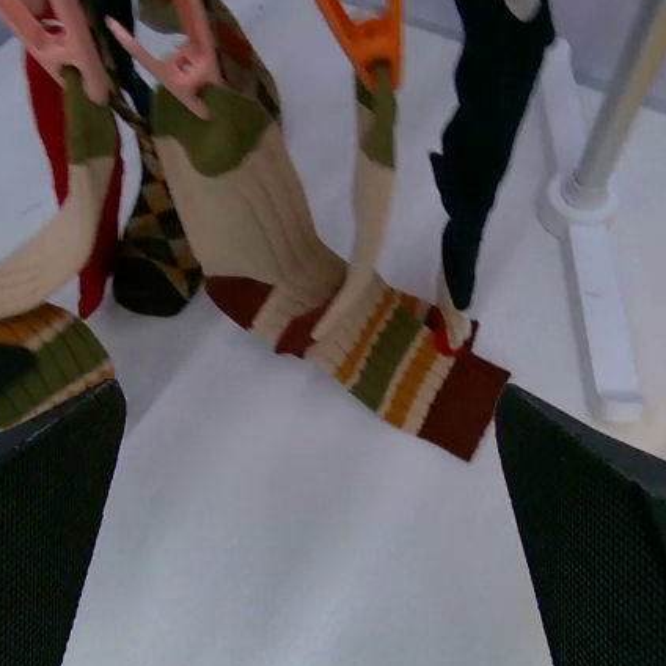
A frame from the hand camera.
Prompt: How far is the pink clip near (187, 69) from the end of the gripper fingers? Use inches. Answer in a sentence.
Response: The gap between the jaw tips and the pink clip near (187, 69) is about 5.6 inches.

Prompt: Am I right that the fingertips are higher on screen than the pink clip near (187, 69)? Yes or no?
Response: No.

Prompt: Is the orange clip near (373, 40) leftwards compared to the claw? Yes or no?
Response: no

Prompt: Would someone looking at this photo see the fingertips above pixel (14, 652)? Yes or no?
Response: Yes.

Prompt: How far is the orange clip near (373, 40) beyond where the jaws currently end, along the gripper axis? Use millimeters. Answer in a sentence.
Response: The gripper's remaining advance to be level with the orange clip near (373, 40) is 122 millimeters.

